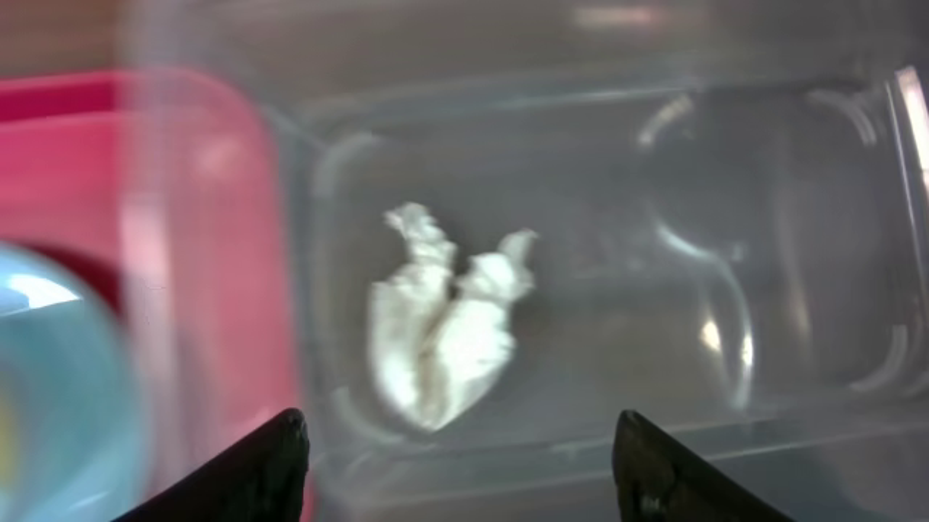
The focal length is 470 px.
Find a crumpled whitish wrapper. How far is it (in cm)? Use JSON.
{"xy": [443, 341], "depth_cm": 21.0}
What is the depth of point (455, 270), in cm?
22.3
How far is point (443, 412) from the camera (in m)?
0.210
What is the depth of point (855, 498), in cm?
21.8
